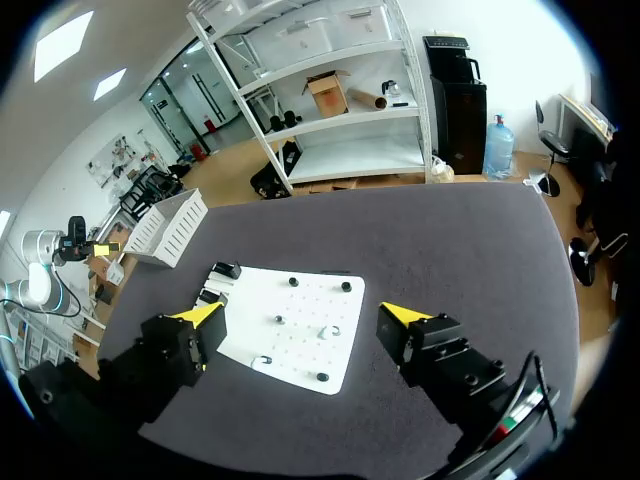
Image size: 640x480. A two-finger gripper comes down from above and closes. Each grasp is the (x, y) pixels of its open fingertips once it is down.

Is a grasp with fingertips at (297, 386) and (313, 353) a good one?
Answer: No

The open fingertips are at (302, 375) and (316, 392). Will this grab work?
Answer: No

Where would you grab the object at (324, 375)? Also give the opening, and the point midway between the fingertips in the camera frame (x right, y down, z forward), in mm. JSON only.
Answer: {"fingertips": [[318, 388], [329, 365]], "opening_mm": 32, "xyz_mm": [19, 168, 204]}

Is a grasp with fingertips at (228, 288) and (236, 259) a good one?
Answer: Yes

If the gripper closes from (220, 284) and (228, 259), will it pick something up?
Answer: Yes

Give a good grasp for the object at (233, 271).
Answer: [[230, 257], [234, 289]]

